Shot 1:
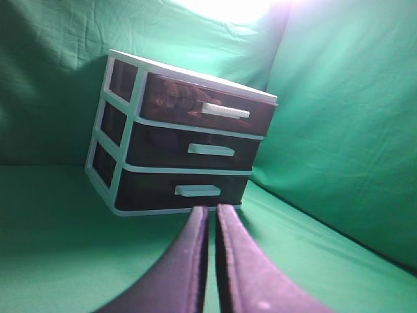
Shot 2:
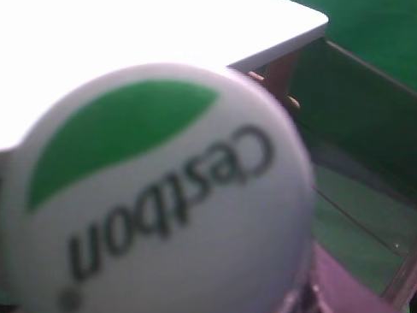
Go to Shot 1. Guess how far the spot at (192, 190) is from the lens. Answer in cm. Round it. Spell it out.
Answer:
Sixty-seven centimetres
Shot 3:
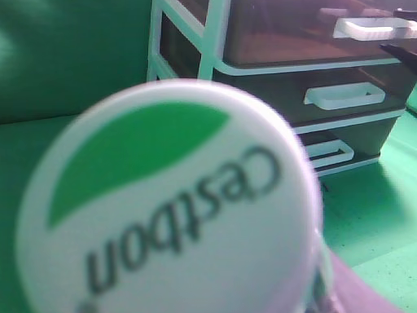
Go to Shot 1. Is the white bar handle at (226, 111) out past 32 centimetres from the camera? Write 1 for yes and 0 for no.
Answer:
1
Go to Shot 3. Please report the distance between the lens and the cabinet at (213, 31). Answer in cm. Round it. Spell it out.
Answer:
Forty centimetres
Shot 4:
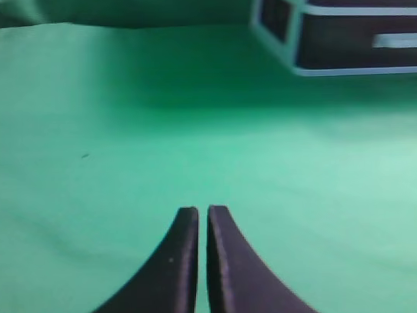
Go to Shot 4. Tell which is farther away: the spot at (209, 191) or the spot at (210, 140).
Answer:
The spot at (210, 140)
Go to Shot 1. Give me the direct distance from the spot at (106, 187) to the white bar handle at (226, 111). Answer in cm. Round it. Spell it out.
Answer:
Twenty-nine centimetres
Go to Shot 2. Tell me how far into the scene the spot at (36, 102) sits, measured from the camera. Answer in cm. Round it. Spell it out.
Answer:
Twenty-two centimetres
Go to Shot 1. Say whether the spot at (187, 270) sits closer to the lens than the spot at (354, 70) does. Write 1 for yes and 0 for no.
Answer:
1
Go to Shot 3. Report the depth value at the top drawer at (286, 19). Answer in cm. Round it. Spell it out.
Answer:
Thirty-nine centimetres
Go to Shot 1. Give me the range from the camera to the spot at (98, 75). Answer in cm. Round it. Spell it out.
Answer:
Seventy-three centimetres
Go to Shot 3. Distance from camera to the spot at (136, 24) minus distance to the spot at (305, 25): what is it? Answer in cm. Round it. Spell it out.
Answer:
Eighteen centimetres
